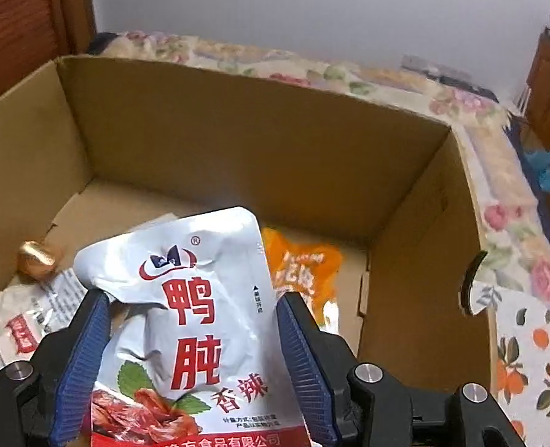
> What distance is there between point (461, 203) and point (373, 125)? In centimeters, please. Round it. Write numbers in words.
eight centimetres
> Is the distance from the camera to point (1, 217) greater than the distance to point (108, 136)?
no
> distance camera point (373, 125)
In centimeters, please. Round it. Write numbers in words.
twenty-four centimetres
> Next: point (34, 12) or point (461, 203), which is closer to the camera?
point (461, 203)
> How far into the scene is point (11, 391), counting from the camera? In centimeters, please. Round it. Write numbers in words.
six centimetres
> Checking: how far is point (147, 39) from my camera right now? In centimeters, please. Round it. Write numbers in words.
one hundred eight centimetres
